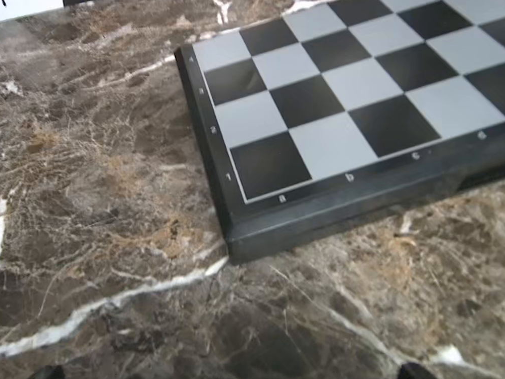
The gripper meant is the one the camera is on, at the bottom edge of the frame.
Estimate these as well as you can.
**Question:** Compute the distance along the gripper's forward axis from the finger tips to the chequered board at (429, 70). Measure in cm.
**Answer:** approx. 12.5 cm

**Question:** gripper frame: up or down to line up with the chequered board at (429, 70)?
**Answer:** up

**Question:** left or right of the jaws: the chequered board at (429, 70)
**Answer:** right

